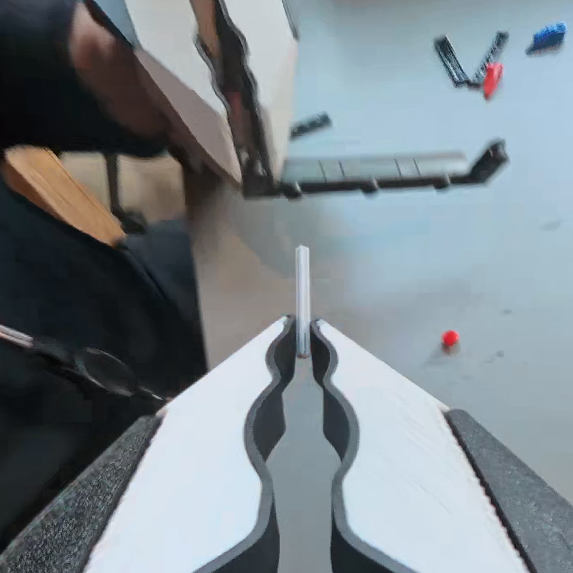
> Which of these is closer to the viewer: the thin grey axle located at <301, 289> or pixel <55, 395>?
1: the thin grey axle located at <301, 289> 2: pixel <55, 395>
1
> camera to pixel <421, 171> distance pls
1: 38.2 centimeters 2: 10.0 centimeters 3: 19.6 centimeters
3
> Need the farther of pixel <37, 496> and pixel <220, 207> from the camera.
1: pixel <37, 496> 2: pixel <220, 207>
2
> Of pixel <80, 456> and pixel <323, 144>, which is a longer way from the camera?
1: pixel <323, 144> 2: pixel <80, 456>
1
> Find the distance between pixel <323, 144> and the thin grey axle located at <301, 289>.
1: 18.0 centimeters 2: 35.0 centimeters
1
